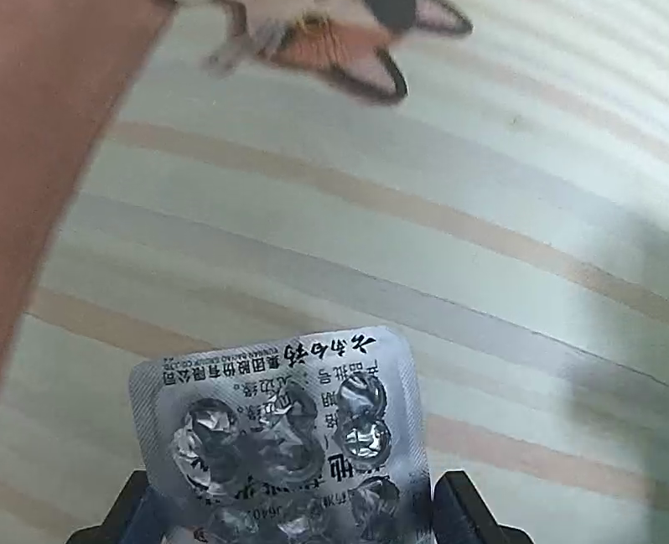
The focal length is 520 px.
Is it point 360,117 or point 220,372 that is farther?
point 360,117

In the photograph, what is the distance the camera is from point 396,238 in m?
0.252

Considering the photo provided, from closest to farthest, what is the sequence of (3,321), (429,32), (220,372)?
(220,372)
(3,321)
(429,32)

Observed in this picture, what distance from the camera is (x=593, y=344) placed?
24.6 cm

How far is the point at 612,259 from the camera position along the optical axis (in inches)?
10.35

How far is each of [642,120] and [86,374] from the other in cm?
37.3

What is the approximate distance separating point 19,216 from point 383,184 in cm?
19.2

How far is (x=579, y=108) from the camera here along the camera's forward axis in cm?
29.5

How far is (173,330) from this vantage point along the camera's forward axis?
22.7 centimetres

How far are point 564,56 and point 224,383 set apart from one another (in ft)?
1.058

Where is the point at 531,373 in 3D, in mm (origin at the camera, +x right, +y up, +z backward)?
(98, -47, -238)

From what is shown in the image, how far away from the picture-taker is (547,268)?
10.09 inches

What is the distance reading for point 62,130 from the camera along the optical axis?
25.5 cm

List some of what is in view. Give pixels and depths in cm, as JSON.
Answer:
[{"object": "striped bed cover", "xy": [461, 193], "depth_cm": 26.4}]

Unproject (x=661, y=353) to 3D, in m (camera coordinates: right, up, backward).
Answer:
(0.187, -0.039, -0.249)

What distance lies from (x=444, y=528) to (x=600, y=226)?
0.738 feet

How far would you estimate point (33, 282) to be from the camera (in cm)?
22.7

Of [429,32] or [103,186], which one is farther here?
[429,32]
